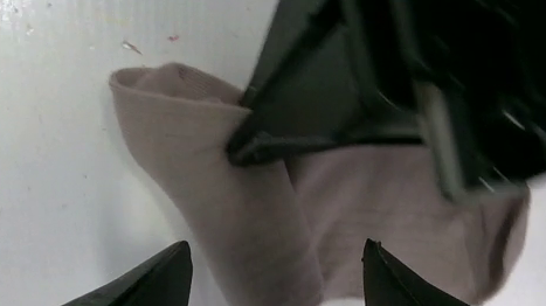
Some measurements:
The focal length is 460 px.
1. What's the straight-line gap from fingertip to the taupe sock seen at (280, 228)? (Unit: cm) Reply in plain English.
From the end effector fingertips to the taupe sock seen at (280, 228) it is 1.2cm.
